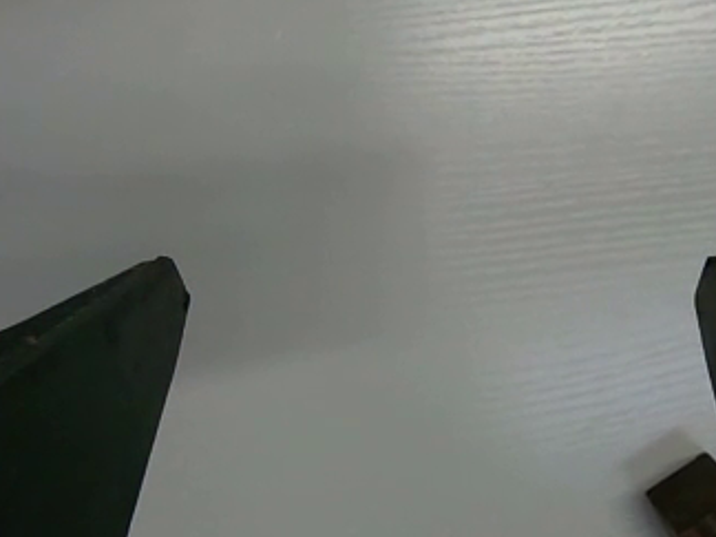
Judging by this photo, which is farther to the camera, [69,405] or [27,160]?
[27,160]

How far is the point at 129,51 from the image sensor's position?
27.7 cm

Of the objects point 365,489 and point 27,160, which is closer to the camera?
point 27,160

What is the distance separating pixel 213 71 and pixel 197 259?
0.204ft

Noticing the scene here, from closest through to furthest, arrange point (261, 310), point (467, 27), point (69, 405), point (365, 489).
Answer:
1. point (69, 405)
2. point (467, 27)
3. point (261, 310)
4. point (365, 489)

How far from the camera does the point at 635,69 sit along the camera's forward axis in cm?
29.0

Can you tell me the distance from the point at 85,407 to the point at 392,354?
0.651 feet

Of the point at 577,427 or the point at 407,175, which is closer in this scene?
the point at 407,175

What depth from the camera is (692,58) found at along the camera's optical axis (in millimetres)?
290

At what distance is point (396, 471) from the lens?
1.061ft

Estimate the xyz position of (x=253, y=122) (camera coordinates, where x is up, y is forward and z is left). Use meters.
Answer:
(0.048, 0.285, 0.034)

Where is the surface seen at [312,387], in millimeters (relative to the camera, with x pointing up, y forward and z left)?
(-41, 312, 15)

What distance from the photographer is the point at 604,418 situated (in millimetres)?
325

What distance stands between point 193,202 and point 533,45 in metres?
0.125

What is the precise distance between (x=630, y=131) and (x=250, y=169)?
0.434ft

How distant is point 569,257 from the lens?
1.006ft

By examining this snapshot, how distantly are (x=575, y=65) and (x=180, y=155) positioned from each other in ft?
0.446

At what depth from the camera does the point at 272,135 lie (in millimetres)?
287

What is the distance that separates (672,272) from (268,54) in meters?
0.165

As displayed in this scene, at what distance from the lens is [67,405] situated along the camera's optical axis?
0.114m

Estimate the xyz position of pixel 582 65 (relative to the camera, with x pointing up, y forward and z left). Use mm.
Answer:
(70, 288, -77)

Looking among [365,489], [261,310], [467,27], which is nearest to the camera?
[467,27]

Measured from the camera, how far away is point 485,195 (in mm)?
298
